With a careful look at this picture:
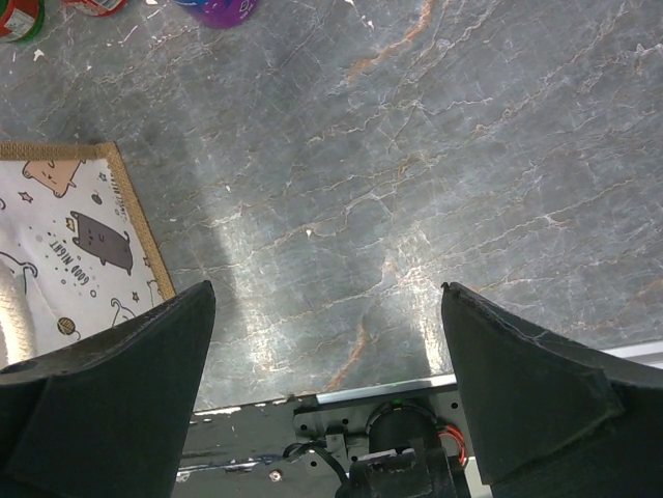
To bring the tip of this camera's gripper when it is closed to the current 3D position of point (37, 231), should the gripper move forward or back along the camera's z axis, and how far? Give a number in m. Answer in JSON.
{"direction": "forward", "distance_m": 0.097}

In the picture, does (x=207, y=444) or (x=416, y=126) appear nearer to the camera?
(x=416, y=126)

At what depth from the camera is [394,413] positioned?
0.36 meters

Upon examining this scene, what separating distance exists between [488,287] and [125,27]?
0.38 meters

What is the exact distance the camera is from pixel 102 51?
1.107ft

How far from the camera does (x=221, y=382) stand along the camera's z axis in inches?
15.32

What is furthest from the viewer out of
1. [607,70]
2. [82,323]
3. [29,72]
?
[29,72]

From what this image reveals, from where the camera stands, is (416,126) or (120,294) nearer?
(120,294)

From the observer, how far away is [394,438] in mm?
326

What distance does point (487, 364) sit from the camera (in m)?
0.10

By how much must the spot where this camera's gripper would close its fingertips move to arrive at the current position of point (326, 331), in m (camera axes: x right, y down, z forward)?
(-0.002, 0.057, 0.219)

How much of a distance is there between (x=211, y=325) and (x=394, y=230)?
0.732 feet

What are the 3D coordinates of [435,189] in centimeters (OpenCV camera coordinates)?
(8.6, -5.0, 33.4)

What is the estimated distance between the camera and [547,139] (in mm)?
318

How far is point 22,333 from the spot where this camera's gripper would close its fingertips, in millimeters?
181

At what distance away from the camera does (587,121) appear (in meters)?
0.31

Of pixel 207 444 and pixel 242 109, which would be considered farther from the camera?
pixel 207 444

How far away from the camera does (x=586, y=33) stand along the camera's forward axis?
30.1 cm

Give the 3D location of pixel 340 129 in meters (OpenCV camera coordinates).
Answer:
(0.007, -0.099, 0.332)

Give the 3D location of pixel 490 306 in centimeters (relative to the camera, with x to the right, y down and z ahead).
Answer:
(4.5, 1.6, 11.4)

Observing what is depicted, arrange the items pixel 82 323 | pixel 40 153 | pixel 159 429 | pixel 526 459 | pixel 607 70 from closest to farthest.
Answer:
pixel 526 459
pixel 159 429
pixel 82 323
pixel 40 153
pixel 607 70

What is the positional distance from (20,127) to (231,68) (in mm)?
201

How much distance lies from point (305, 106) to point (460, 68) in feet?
0.41

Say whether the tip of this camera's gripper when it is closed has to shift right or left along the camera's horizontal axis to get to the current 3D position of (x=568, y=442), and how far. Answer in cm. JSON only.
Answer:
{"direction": "right", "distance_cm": 4.1}

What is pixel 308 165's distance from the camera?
0.34 m

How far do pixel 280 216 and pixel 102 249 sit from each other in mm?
139

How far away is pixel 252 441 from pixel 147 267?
0.651 feet
